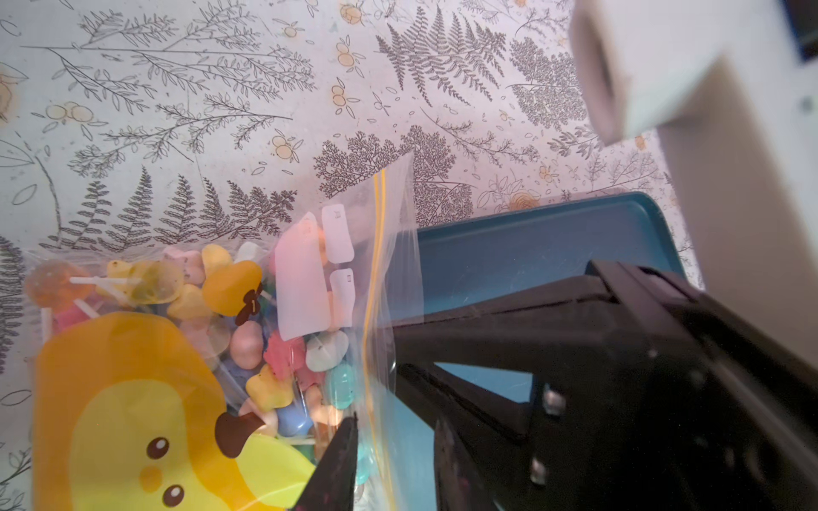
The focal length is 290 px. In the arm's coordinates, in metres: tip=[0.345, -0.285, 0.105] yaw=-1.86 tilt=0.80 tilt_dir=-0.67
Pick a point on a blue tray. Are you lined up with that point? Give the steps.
Blue tray: at (487, 258)
Going straight down, the gripper lands at: (346, 390)
Offset right in the image ≈ 0.108 m
Offset up in the image ≈ 0.089 m
Image right, in the arm's axes = (cos(yaw), sin(yaw)) = (cos(-1.86), sin(-1.86)) = (-0.285, -0.958)
Image up, in the arm's axes = (-sin(yaw), cos(yaw)) = (0.958, -0.285)
Move = offset right * image right + offset up * image up = 0.108 * (-0.285, -0.958) + 0.089 * (0.958, -0.285) = (0.054, -0.129) m
Goal = tip + move = (0.345, -0.285) + (0.054, -0.129) = (0.399, -0.414) m
Distance to move = sqrt(0.054^2 + (-0.129)^2) = 0.140 m
Lined up (within 0.02 m)? 0.140 >= 0.02, so no
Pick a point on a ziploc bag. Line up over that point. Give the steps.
Ziploc bag: at (208, 355)
Going straight down, the gripper lands at: (346, 390)
Offset right in the image ≈ -0.069 m
Offset up in the image ≈ 0.021 m
Image right, in the arm's axes = (cos(yaw), sin(yaw)) = (cos(-1.86), sin(-1.86)) = (-0.285, -0.958)
Image up, in the arm's axes = (-sin(yaw), cos(yaw)) = (0.958, -0.285)
Move = offset right * image right + offset up * image up = -0.069 * (-0.285, -0.958) + 0.021 * (0.958, -0.285) = (0.040, 0.060) m
Goal = tip + move = (0.345, -0.285) + (0.040, 0.060) = (0.385, -0.225) m
Distance to move = sqrt(0.040^2 + 0.060^2) = 0.072 m
Already lined up (within 0.02 m)? 0.072 >= 0.02, so no
